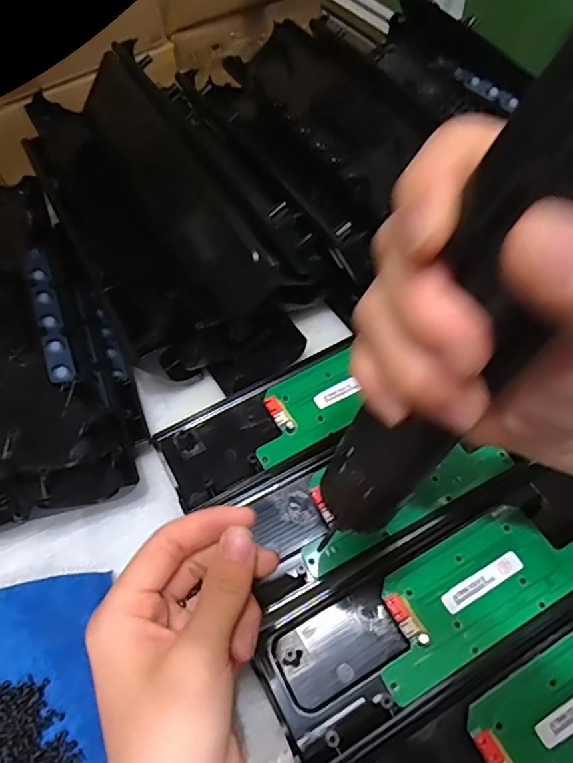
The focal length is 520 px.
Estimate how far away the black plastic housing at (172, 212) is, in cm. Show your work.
Opposite edges: (100, 62), (295, 360)
Real span ≈ 26.4 cm
Span in pixels = √((295 − 100)² + (360 − 62)²) = 356 px
Distance = focal length × real span ÷ span in pixels = 520 × 26.4 ÷ 356 = 38.6 cm
